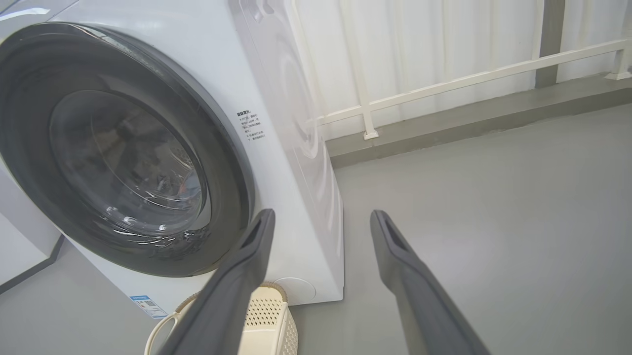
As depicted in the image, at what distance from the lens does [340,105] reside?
1294mm

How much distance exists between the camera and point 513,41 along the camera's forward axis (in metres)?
1.038

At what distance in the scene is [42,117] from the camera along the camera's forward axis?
0.393m

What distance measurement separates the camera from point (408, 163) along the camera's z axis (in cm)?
111.0

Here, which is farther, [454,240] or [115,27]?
[454,240]

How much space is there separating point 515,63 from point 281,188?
1347mm

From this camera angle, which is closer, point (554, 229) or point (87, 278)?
point (554, 229)

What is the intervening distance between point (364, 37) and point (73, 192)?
1217 millimetres

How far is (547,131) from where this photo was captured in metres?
0.969

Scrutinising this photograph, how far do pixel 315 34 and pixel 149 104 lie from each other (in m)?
1.035

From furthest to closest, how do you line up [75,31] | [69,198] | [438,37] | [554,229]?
1. [438,37]
2. [554,229]
3. [69,198]
4. [75,31]

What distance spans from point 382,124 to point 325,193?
35.61 inches

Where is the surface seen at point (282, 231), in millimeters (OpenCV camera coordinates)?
(-64, 71, 487)

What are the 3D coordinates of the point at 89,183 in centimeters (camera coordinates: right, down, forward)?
(-47.9, -2.9, 50.2)

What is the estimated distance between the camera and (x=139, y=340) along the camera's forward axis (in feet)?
2.322

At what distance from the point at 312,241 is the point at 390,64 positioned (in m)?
1.067

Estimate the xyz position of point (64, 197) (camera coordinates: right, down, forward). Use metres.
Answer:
(-0.517, 0.002, 0.485)

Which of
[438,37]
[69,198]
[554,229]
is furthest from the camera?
[438,37]

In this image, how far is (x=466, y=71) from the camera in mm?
1137

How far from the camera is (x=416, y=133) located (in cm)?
117.0

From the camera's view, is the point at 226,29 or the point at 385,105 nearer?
the point at 226,29

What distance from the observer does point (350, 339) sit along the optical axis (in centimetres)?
53.6

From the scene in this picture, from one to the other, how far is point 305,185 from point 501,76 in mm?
1232
